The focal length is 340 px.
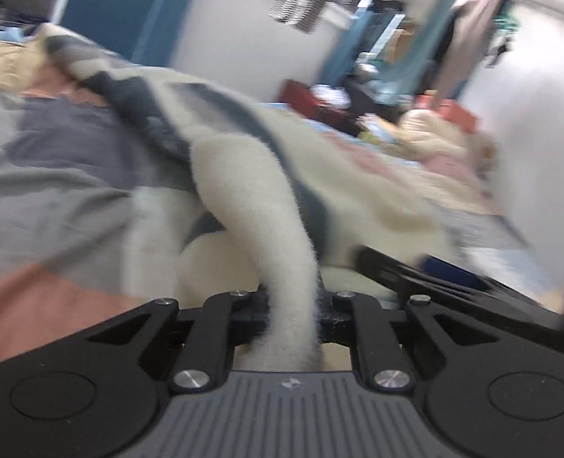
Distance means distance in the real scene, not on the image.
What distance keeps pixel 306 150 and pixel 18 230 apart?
286mm

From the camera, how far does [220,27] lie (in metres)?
1.805

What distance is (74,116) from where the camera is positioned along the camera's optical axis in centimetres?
33.7

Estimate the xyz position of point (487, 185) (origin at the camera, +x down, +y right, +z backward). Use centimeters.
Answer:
(-25.1, 130.4, -186.6)

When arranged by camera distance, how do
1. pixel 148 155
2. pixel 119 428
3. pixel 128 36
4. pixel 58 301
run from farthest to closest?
pixel 128 36 > pixel 148 155 > pixel 58 301 > pixel 119 428

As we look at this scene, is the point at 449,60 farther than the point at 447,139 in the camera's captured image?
No

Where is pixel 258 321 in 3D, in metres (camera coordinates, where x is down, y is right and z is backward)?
(0.028, -0.007, -0.101)

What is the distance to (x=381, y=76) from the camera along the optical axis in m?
1.550

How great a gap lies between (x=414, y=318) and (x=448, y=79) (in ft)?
5.713

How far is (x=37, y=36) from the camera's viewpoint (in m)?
0.351

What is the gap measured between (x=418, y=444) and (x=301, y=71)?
2.445 m

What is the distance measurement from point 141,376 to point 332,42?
2480 millimetres

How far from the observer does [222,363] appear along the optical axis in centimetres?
6.9

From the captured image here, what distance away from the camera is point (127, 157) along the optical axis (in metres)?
0.347

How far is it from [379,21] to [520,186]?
50.45 inches

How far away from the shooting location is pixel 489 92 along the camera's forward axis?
1.890 meters

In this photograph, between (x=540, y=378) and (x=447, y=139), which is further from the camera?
(x=447, y=139)

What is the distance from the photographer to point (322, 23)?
198.7 centimetres

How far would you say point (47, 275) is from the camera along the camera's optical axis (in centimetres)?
17.6

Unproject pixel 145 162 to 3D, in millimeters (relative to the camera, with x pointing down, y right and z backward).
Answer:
(-71, -152, -351)

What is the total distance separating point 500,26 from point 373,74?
0.827 m

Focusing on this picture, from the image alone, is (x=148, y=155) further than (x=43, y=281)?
Yes

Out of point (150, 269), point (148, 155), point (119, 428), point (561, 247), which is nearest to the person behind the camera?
point (119, 428)
